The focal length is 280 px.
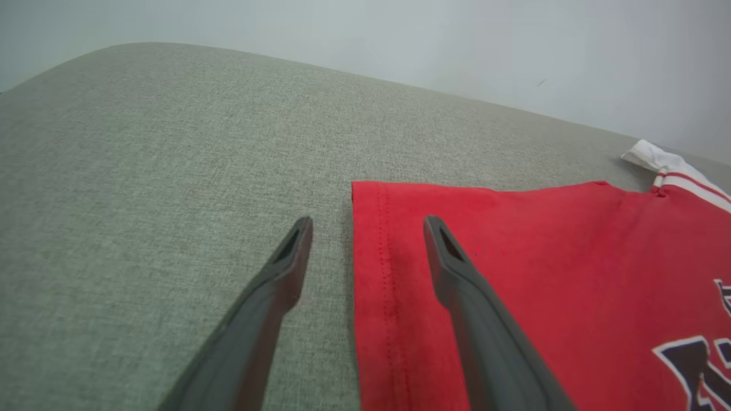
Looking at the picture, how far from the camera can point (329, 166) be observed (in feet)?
0.551

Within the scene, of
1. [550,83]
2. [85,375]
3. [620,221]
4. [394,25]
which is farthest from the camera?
[550,83]

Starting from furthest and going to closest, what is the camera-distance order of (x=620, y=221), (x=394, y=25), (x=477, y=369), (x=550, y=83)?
(x=550, y=83) → (x=394, y=25) → (x=620, y=221) → (x=477, y=369)

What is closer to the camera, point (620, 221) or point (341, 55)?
point (620, 221)

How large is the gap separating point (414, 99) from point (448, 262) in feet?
0.710

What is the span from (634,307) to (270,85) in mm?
284

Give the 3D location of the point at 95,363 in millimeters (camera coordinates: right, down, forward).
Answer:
(-92, 49, 89)

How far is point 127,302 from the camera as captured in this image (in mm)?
102

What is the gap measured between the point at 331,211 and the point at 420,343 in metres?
0.076

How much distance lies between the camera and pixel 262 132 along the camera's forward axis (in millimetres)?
179

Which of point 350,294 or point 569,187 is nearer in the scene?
point 350,294

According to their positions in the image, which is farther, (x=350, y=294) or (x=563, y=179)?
(x=563, y=179)

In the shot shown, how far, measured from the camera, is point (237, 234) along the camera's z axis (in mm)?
128

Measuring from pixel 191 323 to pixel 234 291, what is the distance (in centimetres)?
1.8

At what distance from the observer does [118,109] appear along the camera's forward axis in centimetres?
17.7

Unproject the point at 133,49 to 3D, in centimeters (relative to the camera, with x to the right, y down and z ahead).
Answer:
(-22.6, -16.9, 25.7)

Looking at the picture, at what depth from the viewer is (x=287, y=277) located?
0.272 feet

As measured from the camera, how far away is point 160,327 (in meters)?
0.100

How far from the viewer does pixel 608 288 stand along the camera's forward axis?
14.2 cm

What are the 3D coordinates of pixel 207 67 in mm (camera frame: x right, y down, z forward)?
(-138, -137, 238)

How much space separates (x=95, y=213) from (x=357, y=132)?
154 mm

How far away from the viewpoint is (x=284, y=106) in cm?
20.7

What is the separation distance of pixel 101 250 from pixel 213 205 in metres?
0.048
